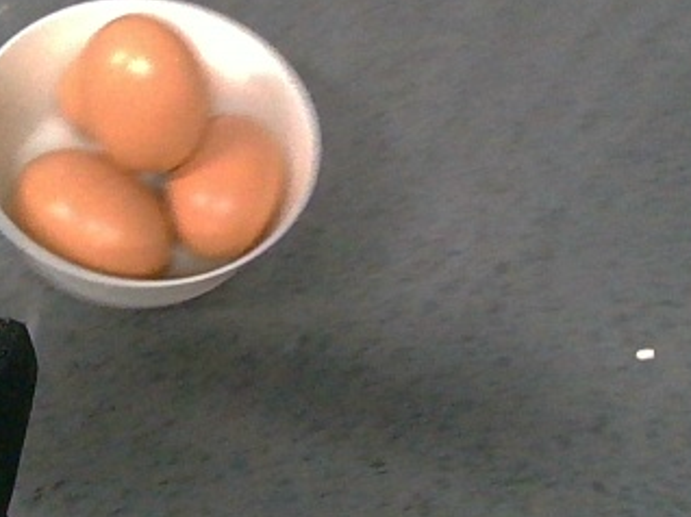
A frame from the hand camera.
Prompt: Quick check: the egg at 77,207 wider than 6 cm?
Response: no

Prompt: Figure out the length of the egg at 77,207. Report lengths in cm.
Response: It measures roughly 6 cm.

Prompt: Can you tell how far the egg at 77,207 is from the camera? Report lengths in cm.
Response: It's roughly 28 cm from the lens.

